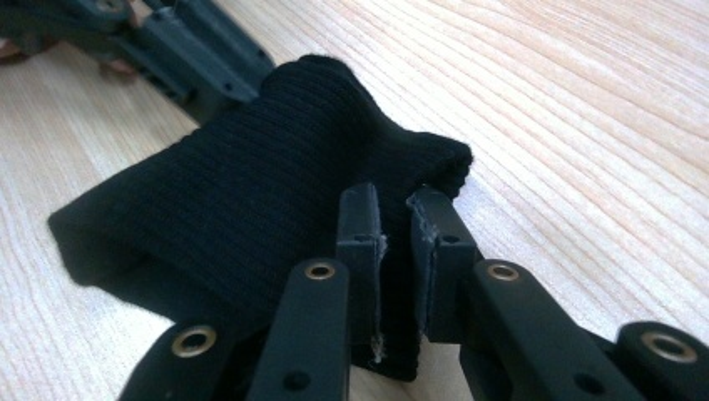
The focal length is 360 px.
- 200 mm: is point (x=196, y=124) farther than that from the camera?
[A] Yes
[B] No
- [B]
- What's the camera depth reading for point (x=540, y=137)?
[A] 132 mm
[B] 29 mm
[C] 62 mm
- [A]
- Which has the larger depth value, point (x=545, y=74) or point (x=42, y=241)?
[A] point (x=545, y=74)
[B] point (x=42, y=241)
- [A]
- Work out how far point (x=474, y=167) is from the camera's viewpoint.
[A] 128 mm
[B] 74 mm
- [A]
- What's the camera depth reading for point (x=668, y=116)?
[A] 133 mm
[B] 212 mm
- [A]
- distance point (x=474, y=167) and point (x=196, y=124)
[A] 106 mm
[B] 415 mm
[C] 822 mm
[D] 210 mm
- [A]
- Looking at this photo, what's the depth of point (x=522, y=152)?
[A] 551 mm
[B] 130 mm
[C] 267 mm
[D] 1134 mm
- [B]
